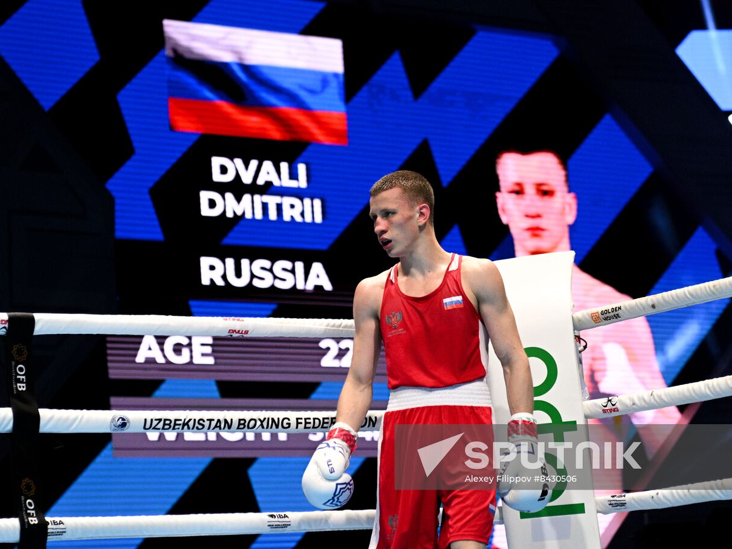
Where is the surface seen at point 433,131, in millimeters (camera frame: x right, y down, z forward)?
(448, -946, 12555)

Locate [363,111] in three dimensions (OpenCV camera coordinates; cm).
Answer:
(-1, -105, 1223)

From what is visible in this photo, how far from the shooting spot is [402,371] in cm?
619

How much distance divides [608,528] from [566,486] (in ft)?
18.1

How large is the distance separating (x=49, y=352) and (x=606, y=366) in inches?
165

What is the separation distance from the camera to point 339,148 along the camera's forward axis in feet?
39.2

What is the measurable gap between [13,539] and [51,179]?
521 centimetres

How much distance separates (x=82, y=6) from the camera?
11.2m

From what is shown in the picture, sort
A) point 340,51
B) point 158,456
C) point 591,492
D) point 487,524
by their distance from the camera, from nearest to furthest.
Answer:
1. point 487,524
2. point 591,492
3. point 158,456
4. point 340,51

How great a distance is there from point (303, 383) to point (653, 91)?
422 cm

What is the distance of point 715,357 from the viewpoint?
13370 millimetres

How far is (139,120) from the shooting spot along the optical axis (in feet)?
36.5

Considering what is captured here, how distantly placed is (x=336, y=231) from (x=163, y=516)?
5.79 metres

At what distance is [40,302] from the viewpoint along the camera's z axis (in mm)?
10201

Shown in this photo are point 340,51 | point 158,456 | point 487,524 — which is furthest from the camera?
point 340,51

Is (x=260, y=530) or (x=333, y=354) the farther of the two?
(x=333, y=354)

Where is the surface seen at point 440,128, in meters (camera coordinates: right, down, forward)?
(0.50, -0.97, 12.61)

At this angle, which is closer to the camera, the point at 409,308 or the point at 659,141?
the point at 409,308

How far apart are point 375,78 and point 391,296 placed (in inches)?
244

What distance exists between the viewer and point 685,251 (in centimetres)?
1354

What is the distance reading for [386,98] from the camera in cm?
1241

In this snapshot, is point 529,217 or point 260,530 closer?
point 260,530

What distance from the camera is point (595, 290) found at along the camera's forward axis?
509 inches
